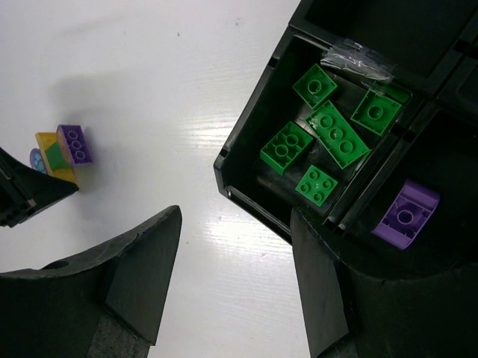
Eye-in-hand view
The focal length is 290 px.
Does the left half of the photo contain less or more of the green brick at (346, 147) than the right half?

Less.

Reading the photo row by row from the bottom, which of the purple brick at (405, 218) or the green brick at (346, 147) would you reach first?

The purple brick.

To slide the green brick at (346, 147) to the horizontal centre of the photo, which way should it move, right or left?

Left.

If the photo is cropped starting at the upper edge, would the purple brick at (405, 218) be removed before the green brick at (346, 147)?

No.

